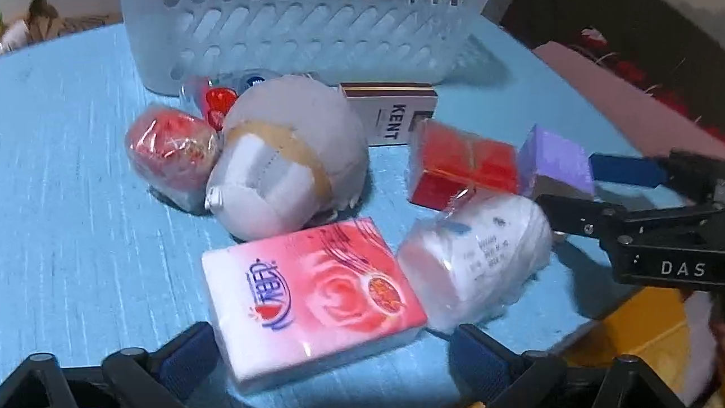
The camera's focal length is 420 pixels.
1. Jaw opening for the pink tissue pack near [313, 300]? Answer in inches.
2.8 inches
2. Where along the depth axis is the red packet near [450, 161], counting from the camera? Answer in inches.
8.2 inches
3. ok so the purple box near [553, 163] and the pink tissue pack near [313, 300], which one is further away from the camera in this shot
The purple box
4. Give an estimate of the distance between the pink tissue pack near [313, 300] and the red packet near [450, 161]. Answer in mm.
112 millimeters
